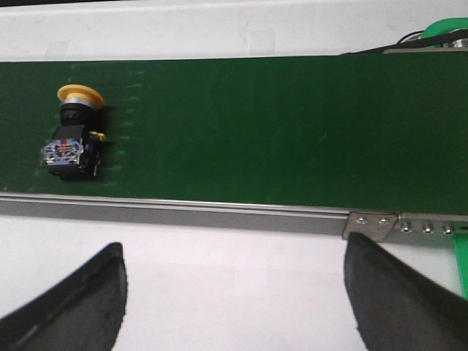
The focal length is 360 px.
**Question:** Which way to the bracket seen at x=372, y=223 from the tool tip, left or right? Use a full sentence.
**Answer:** With respect to the fingers, the bracket seen at x=372, y=223 is located on the right.

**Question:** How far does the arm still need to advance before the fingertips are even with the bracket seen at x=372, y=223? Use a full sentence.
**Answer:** To be level with the bracket seen at x=372, y=223, the gripper must still advance 13.7 cm.

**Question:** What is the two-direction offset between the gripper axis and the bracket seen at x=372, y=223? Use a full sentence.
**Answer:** To line the gripper up with the bracket seen at x=372, y=223 in its own frame, it should move 10.3 cm right and 6.2 cm down.

